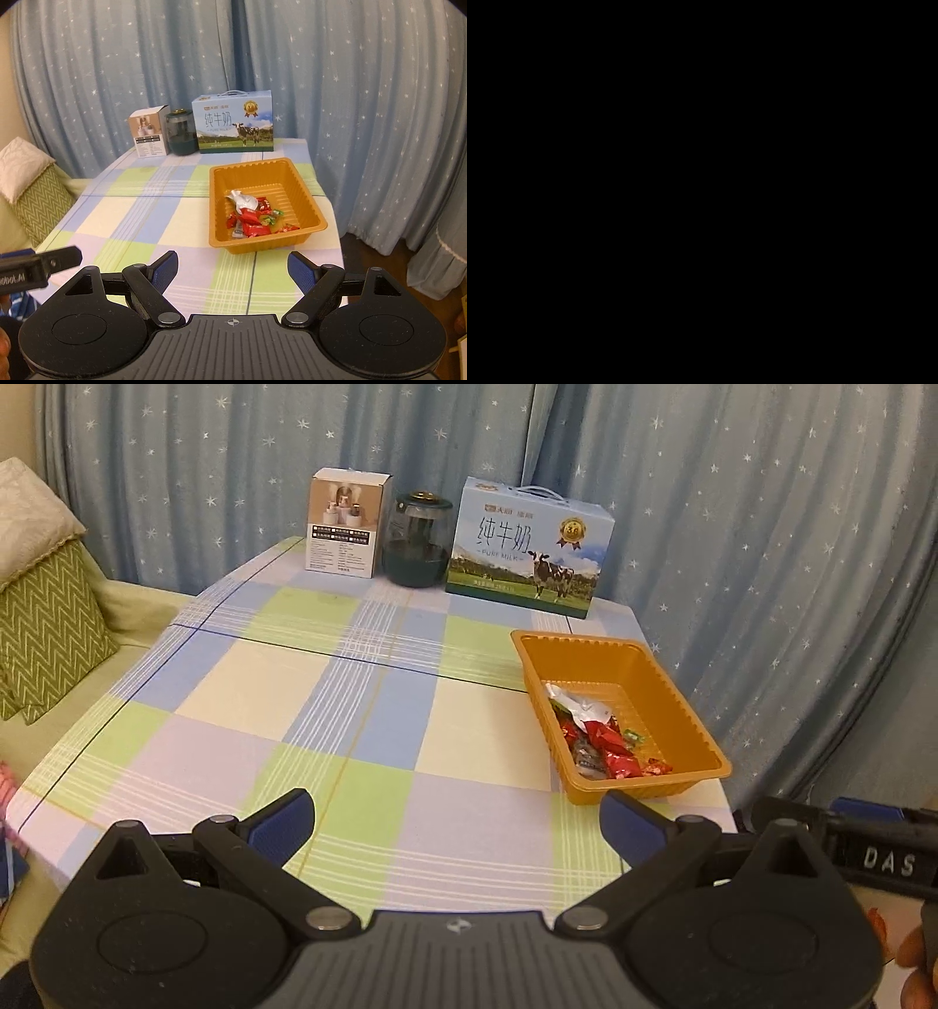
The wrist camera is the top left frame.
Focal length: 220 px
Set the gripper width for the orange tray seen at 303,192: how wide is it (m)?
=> approximately 0.219 meters
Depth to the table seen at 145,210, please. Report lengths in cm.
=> approximately 57.3 centimeters
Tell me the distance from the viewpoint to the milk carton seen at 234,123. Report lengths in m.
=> approximately 0.731 meters
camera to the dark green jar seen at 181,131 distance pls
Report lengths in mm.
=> approximately 781 millimeters
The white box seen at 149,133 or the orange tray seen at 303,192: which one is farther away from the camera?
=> the white box
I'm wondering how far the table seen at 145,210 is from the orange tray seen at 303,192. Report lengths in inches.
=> approximately 16.2 inches
